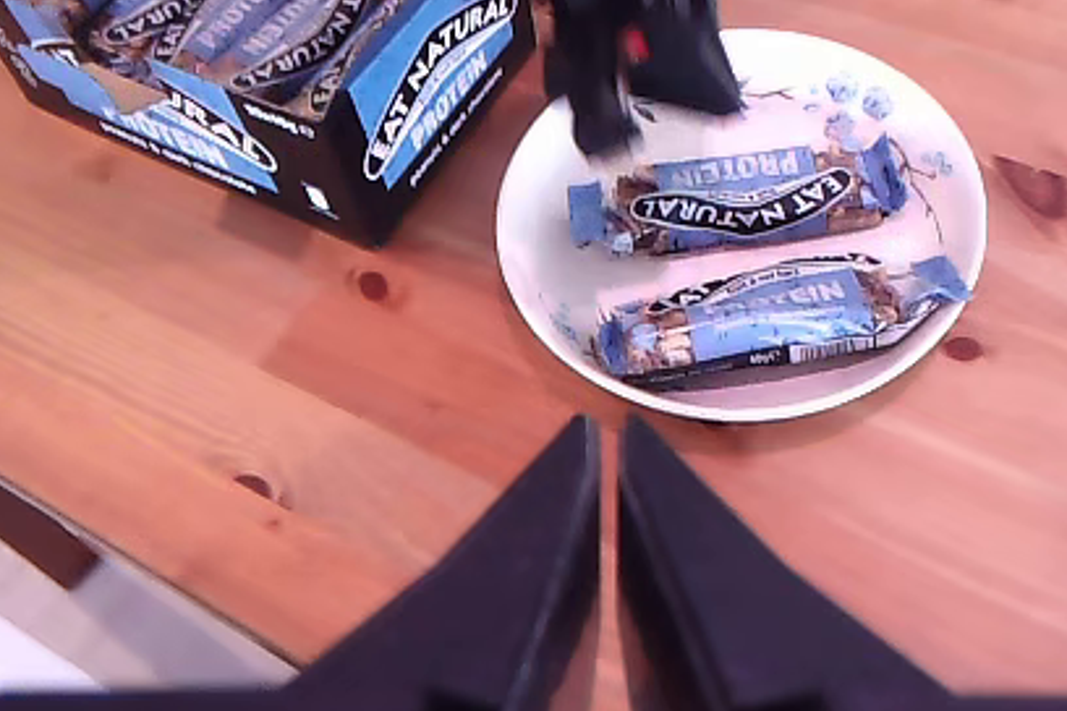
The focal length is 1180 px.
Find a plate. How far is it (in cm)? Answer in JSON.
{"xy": [798, 79], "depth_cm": 53.1}
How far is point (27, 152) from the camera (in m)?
0.59
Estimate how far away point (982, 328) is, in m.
0.47
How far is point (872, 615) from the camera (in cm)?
40.6
